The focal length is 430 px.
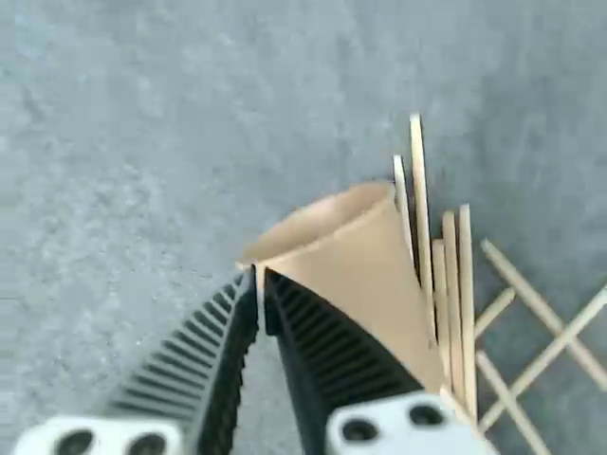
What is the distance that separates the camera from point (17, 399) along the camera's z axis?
235 millimetres

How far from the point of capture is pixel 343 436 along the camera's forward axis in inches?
2.82

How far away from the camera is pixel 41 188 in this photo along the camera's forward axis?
224 mm

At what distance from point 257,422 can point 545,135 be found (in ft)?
0.700

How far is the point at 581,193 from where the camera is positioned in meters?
0.222

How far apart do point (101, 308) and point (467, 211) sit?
197 millimetres

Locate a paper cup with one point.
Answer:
(351, 257)

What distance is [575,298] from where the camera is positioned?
0.232 meters

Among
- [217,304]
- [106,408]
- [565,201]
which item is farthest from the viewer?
[565,201]

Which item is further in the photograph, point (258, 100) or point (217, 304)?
point (258, 100)

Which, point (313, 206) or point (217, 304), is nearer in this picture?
point (217, 304)

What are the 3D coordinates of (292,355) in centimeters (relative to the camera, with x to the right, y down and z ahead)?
(-0.1, 3.0, 9.8)

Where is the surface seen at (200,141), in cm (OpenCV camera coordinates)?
(-5.0, -4.3, 22.3)

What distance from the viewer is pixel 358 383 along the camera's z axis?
0.087 meters

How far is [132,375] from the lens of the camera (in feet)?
0.290

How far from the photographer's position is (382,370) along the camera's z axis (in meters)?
0.089

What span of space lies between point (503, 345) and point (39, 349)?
0.815 feet

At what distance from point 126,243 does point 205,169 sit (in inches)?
2.21
